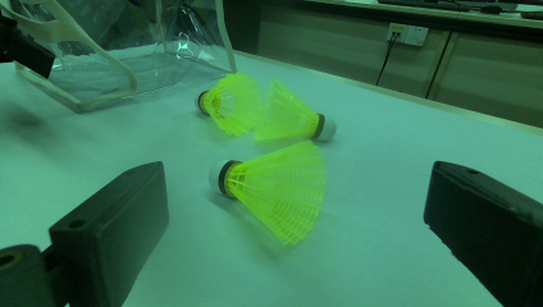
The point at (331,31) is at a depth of 152.7 cm.
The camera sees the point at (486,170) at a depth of 26.5 cm.
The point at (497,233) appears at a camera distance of 6.7 cm.
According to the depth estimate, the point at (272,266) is 16.2 cm from the camera.
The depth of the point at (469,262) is 7.6 cm.
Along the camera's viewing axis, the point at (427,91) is 138.9 cm out.
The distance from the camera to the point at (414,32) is 130.4 cm.
